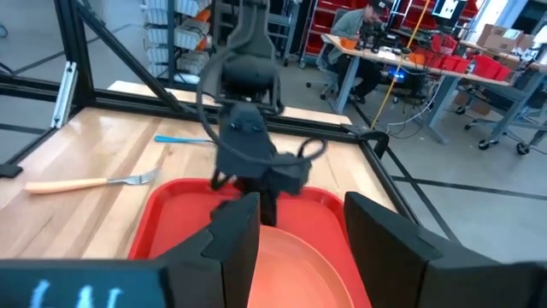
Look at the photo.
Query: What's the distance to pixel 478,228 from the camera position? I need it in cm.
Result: 200.7
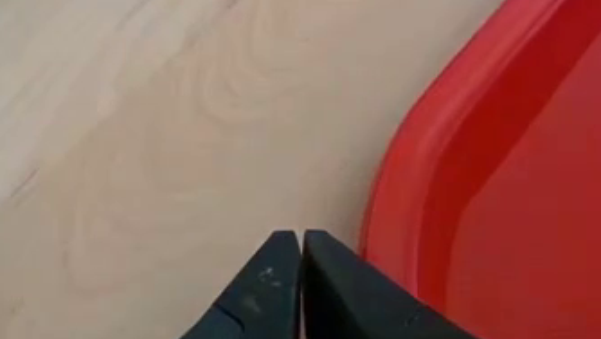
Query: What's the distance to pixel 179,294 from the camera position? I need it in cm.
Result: 11.7
